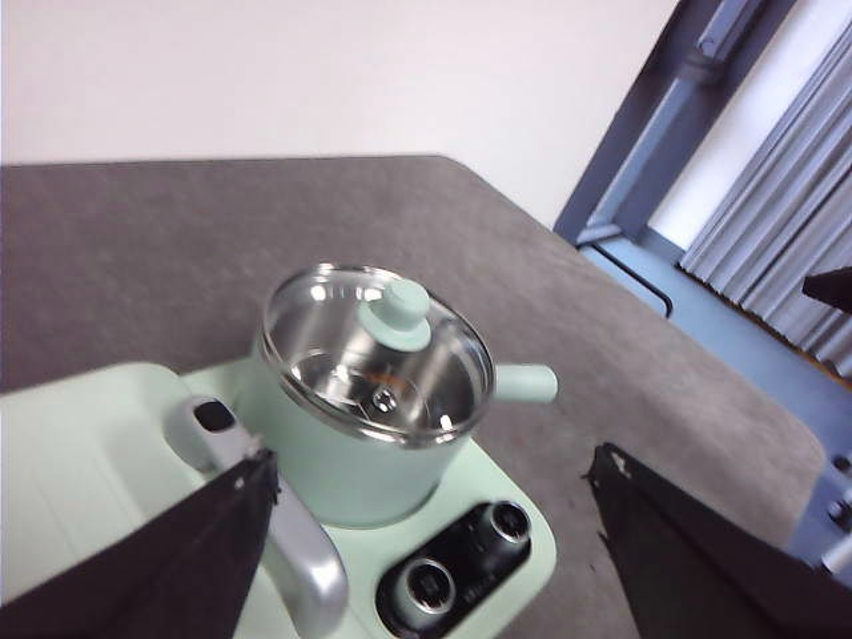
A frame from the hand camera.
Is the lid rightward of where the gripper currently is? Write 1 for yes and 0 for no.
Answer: 0
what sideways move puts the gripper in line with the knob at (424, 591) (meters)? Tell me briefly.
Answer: Roughly 0.008 metres to the left for the knob at (424, 591).
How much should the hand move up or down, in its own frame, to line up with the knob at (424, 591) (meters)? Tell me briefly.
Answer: Around 0.198 metres down, I think.
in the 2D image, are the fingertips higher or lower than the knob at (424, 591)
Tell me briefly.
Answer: The fingertips are higher in the 2D image.
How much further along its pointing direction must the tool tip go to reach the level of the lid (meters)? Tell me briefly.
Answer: Approximately 0.245 metres.
